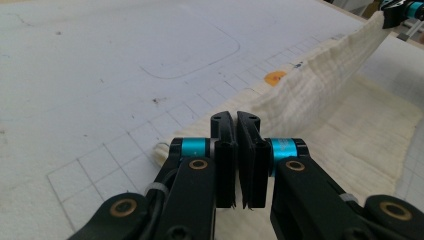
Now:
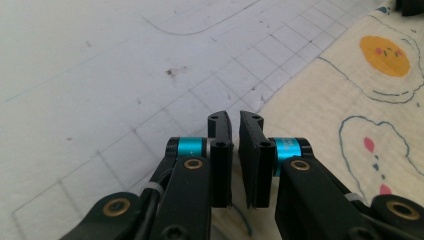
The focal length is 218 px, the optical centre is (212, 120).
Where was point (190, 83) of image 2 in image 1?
[168, 107]
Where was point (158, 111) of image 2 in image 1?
[145, 123]
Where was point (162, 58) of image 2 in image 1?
[150, 92]
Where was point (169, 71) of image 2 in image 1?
[154, 100]
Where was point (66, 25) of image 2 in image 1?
[88, 68]
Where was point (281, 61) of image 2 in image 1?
[230, 97]
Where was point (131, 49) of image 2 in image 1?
[130, 85]
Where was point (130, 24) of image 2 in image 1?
[131, 70]
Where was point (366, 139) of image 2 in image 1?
hidden
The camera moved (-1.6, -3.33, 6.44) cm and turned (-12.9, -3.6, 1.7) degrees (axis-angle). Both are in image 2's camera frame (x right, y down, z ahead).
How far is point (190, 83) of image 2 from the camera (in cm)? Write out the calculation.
Match in image 1: (168, 107)
Lens distortion: small
Without the rotation = (168, 107) rotated by (12.9, 3.6, -1.7) degrees = (180, 58)
Shift in y = 58 - 83 = -25 px
Pixels from centre = 58 - 120 = -62 px
Depth = (focal length × move down - pixels from centre × move ahead) / shift = (218 × (-3.33) - (-62) × 6.44) / (-25) = (-725.94 - (-399.28)) / (-25) = -326.66 / (-25) = 13.1 cm
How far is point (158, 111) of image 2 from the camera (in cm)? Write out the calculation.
Match in image 1: (145, 123)
Lens distortion: small
Without the rotation = (145, 123) rotated by (12.9, 3.6, -1.7) degrees = (158, 75)
Shift in y = 75 - 111 = -36 px
Pixels from centre = 75 - 120 = -45 px
Depth = (focal length × move down - pixels from centre × move ahead) / shift = (218 × (-3.33) - (-45) × 6.44) / (-36) = (-725.94 - (-289.8)) / (-36) = -436.14 / (-36) = 12.1 cm
